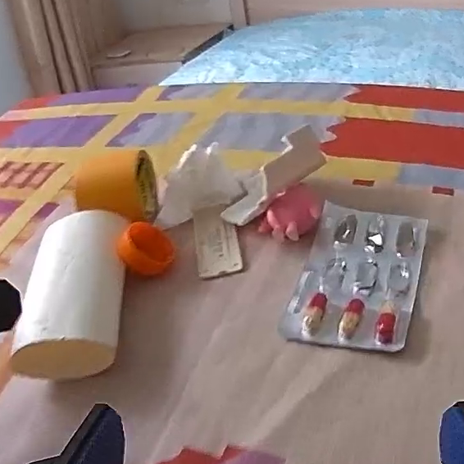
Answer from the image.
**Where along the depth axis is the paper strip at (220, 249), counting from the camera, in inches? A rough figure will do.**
Around 11 in.

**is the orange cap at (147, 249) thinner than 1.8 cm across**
no

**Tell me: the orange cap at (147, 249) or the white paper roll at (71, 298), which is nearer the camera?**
Going with the white paper roll.

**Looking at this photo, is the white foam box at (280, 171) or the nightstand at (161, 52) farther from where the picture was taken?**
That's the nightstand.

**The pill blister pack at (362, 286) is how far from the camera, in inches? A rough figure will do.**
It's about 10 in away.

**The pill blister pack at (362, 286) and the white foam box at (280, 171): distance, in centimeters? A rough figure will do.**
Just about 7 cm.

